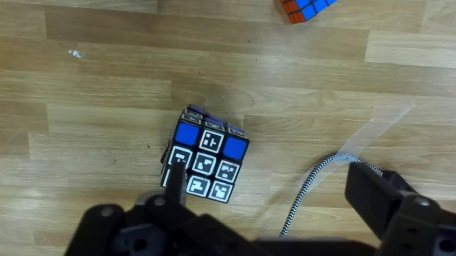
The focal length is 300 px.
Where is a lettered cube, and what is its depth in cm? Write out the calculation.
Position in the image: (212, 162)
Edge pixels: (168, 142), (240, 167)
Span in pixels = sqrt((240 - 168)^2 + (167 - 142)^2) = 76 px
Physical span: about 5.8 cm
Depth = focal length * physical span / span in pixels = 300 * 5.8 / 76 = 22.9 cm
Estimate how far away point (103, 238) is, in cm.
9.3
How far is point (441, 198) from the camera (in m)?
0.31
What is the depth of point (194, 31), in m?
0.26
